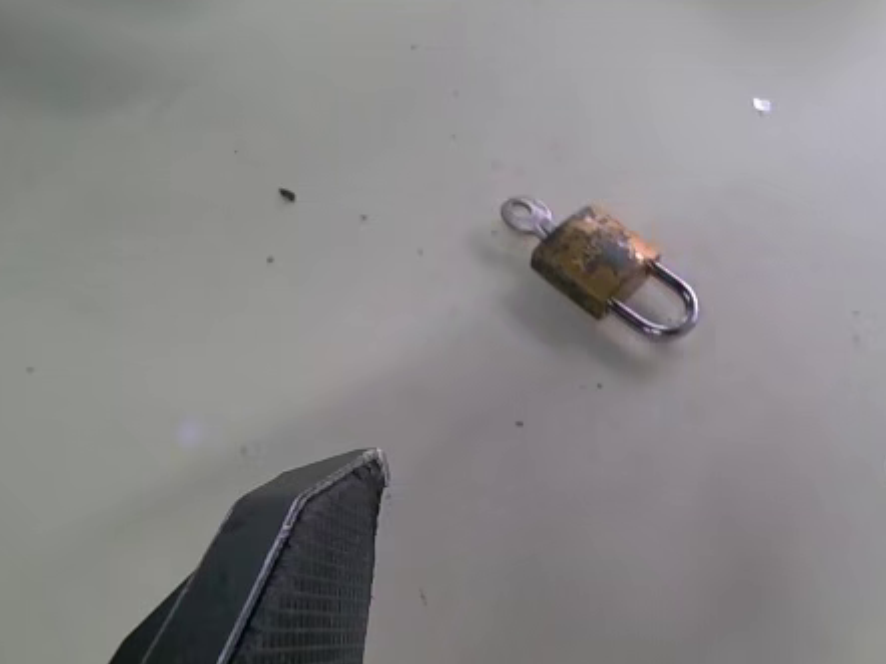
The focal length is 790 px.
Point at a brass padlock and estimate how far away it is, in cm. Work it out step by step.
Position in the image: (588, 257)
Opposite edges: (572, 300), (625, 230)
Span in pixels = √((625 - 572)² + (300 - 230)²) = 88 px
Actual span ≈ 2.3 cm
Depth = focal length × actual span / span in pixels = 790 × 2.3 / 88 = 20.6 cm
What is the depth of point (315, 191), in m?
0.21
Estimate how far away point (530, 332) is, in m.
0.20
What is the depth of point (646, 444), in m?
0.18
